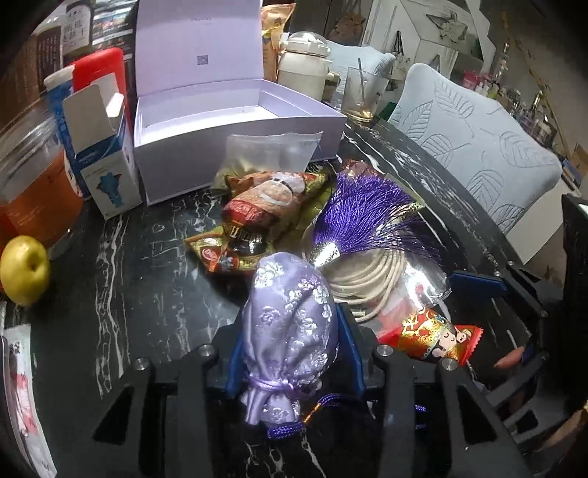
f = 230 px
(1) Between the dark table at (x=147, y=257) and the spot at pixel (x=455, y=352), what's the distance, in millimetres?
Solution: Approximately 208 millimetres.
(2) For this image, is the camera closer to the open white box at (x=235, y=125) or not, when compared with the dark table at (x=147, y=257)?
Solution: No.
(3) depth of the spot at pixel (x=455, y=352)
I need it in millimetres.
Solution: It's about 93 millimetres away.
(4) Camera-wise, the spot at pixel (x=319, y=248) or the soft purple pouch at (x=290, y=330), which is closer?
Solution: The soft purple pouch at (x=290, y=330) is closest.
